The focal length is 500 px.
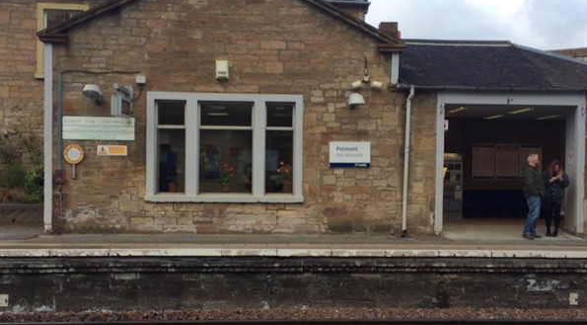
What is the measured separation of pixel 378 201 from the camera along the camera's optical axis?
11066 mm

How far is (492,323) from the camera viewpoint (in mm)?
7022

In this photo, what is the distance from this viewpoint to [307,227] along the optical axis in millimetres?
11028

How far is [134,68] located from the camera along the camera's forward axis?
10827 mm

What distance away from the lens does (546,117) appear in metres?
13.5

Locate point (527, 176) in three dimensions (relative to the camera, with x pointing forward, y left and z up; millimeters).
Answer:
(10826, -5076, -301)

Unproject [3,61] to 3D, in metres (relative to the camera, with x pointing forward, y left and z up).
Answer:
(16.98, 9.85, 3.41)

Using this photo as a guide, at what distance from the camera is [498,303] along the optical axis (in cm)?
846

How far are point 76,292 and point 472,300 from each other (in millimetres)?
6589

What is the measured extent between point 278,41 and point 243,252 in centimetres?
500

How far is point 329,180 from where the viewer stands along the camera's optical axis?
1105 centimetres

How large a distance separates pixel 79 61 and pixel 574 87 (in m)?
10.8

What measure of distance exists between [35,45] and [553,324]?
678 inches

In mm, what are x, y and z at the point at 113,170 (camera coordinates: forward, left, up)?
(10796, 3893, -172)

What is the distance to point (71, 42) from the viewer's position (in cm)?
1071

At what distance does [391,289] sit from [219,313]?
2881 mm

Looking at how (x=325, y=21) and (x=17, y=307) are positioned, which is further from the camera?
(x=325, y=21)

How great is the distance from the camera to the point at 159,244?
942cm

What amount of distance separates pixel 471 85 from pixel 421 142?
1.67 metres

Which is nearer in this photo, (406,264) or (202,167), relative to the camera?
(406,264)
